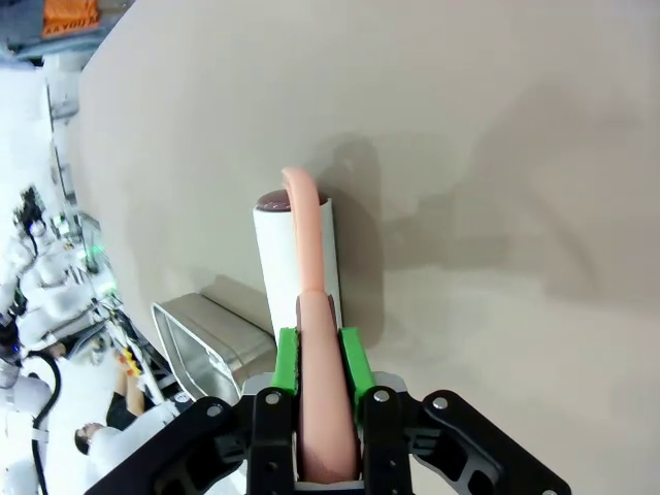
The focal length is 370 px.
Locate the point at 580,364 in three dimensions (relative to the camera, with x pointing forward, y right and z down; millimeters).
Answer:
(141, 115, 51)

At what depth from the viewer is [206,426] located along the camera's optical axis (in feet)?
0.30

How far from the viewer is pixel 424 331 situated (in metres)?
0.20

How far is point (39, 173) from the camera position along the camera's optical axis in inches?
126.73

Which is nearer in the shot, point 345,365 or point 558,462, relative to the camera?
point 345,365

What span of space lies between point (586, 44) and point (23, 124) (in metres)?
4.72

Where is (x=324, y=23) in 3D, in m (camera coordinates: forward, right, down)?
(0.178, -0.004, -0.127)

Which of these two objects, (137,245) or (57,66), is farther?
(57,66)

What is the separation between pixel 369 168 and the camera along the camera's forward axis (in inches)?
7.59

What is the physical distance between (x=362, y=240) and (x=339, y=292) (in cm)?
4.3

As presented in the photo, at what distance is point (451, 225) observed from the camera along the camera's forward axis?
0.17 metres

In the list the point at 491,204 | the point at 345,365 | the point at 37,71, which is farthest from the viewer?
the point at 37,71

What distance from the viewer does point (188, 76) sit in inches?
11.40

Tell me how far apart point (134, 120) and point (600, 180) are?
48.1 cm

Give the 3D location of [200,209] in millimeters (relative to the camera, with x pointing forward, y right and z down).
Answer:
(344, -126, -43)

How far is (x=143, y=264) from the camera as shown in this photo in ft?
1.84

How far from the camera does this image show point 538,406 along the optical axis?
0.16 meters

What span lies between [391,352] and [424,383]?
2.9 cm

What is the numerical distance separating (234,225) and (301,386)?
0.21 m

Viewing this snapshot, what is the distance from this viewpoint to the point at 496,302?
166mm

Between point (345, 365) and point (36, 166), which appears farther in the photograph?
point (36, 166)

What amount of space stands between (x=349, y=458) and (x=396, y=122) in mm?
147

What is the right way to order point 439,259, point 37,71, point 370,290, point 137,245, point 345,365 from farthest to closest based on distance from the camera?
point 37,71, point 137,245, point 370,290, point 439,259, point 345,365
